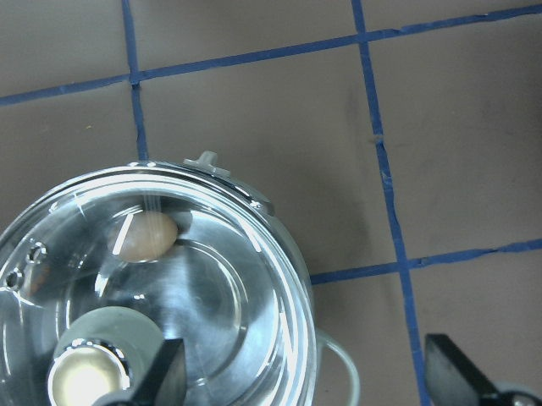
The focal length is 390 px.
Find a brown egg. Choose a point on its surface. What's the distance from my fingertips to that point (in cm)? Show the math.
Where the fingertips would meet: pixel (302, 347), depth: about 16.0 cm
Brown egg: pixel (144, 237), depth: about 33.1 cm
Ahead = object depth - fingertip depth = 33.1 - 16.0 = 17.1 cm
Right of the fingertips: about -12.2 cm
Down from the fingertips: about -2.9 cm
Total distance = sqrt(ahead^2 + right^2 + down^2) = sqrt(17.1^2 + (-12.2)^2 + (-2.9)^2) = 21.2 cm
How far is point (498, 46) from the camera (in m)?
0.40
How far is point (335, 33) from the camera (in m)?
0.41
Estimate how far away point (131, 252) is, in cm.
33.5
